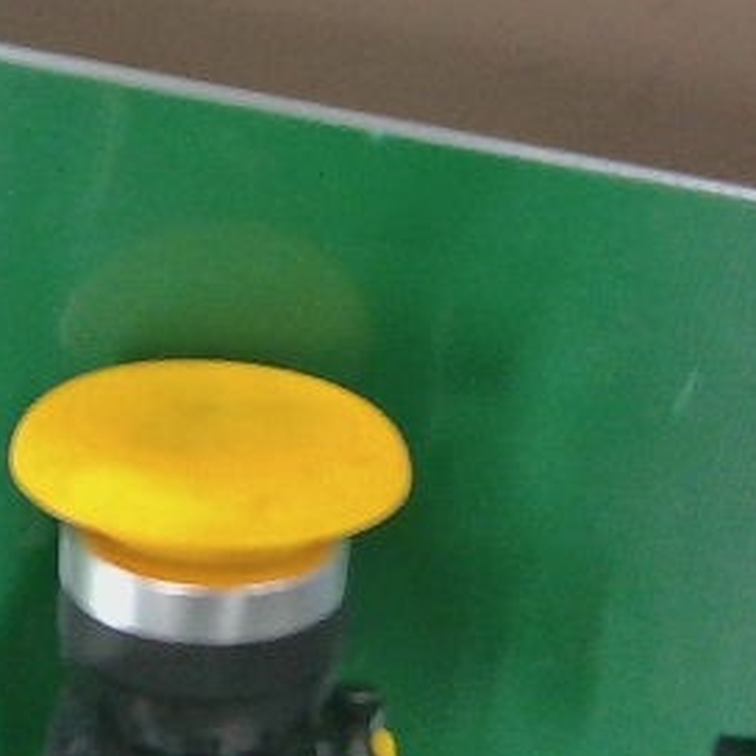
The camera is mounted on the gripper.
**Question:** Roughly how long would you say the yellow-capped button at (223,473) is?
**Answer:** 1.6 in.

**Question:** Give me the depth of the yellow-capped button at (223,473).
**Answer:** 5.0 in.

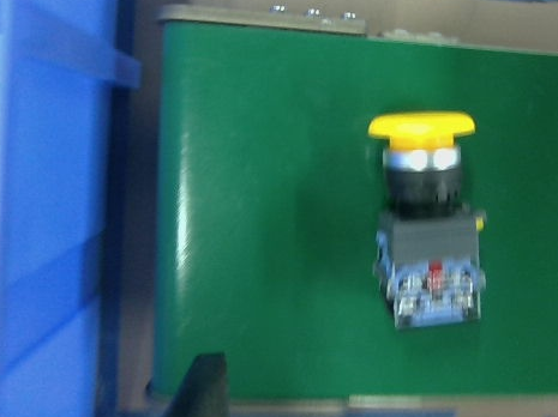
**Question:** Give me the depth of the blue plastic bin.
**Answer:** 6.3 in.

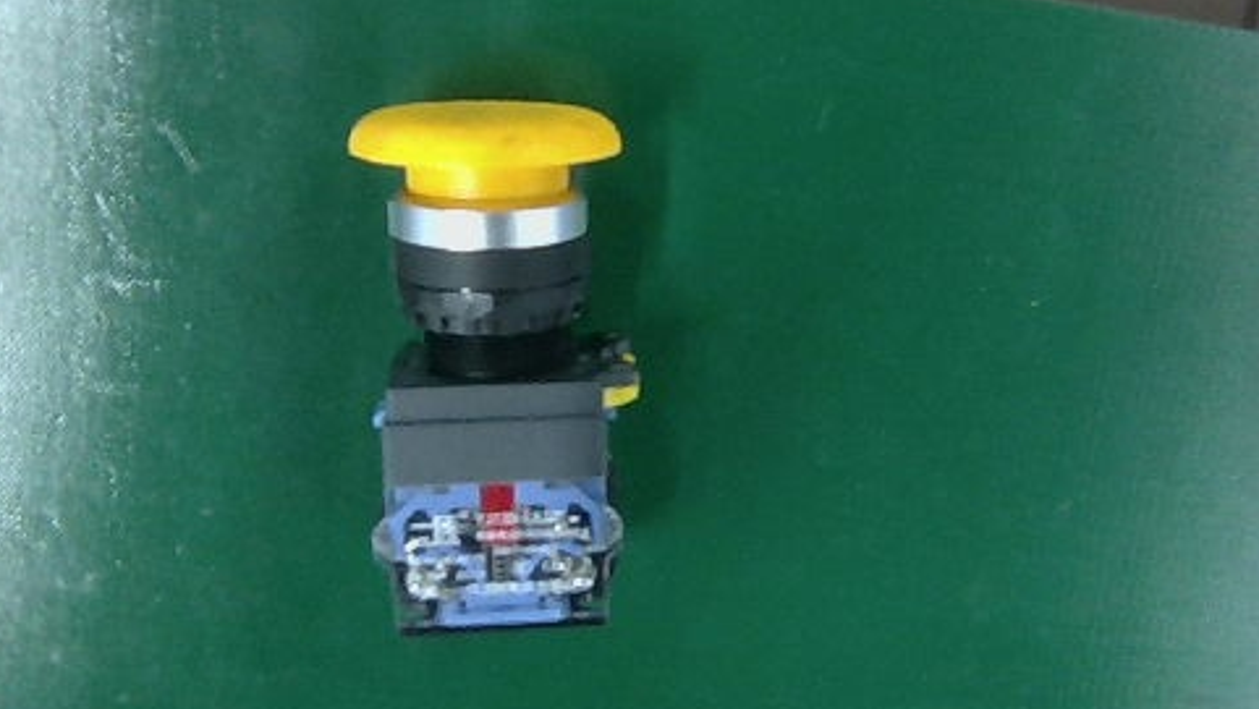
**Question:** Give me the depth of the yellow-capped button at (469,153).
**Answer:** 6.7 in.

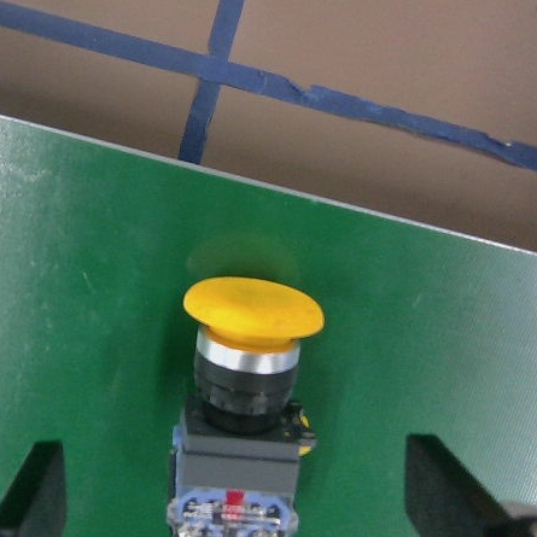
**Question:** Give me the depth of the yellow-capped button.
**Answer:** 6.1 in.

